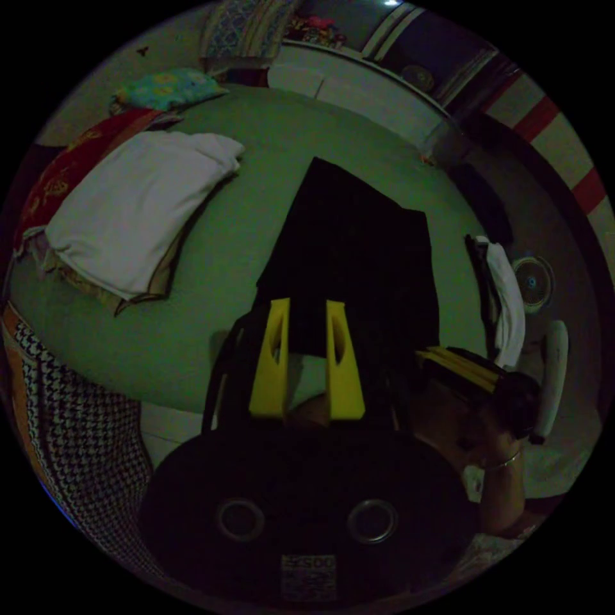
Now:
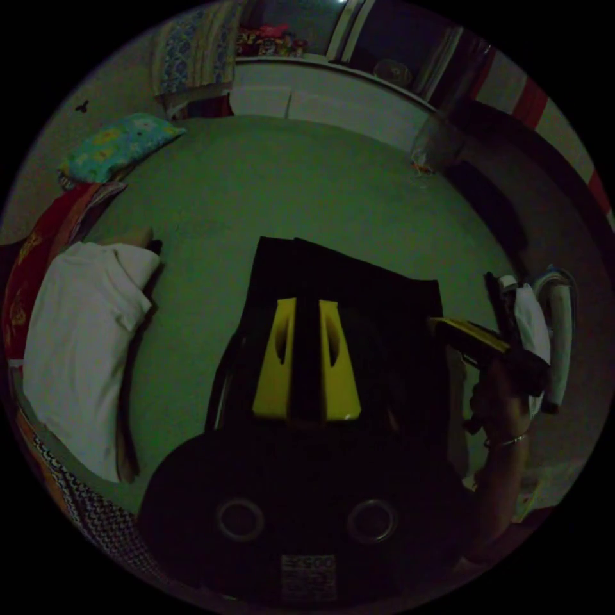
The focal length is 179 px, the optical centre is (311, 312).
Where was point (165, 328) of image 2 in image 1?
[243, 186]
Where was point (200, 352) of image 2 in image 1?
[270, 201]
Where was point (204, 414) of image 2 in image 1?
[265, 234]
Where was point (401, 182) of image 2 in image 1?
[405, 163]
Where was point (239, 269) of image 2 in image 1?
[298, 171]
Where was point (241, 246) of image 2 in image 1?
[298, 161]
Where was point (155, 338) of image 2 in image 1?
[233, 190]
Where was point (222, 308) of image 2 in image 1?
[287, 184]
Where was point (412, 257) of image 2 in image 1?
[406, 201]
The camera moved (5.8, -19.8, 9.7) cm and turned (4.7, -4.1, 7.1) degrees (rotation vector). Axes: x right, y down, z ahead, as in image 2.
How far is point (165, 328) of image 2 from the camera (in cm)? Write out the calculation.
Match in image 1: (243, 186)
Lens distortion: too large to triangulate
Depth by eye ~ 17.7 cm
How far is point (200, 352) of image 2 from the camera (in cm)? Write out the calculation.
Match in image 1: (270, 201)
Lens distortion: too large to triangulate
Depth by eye ~ 18.0 cm
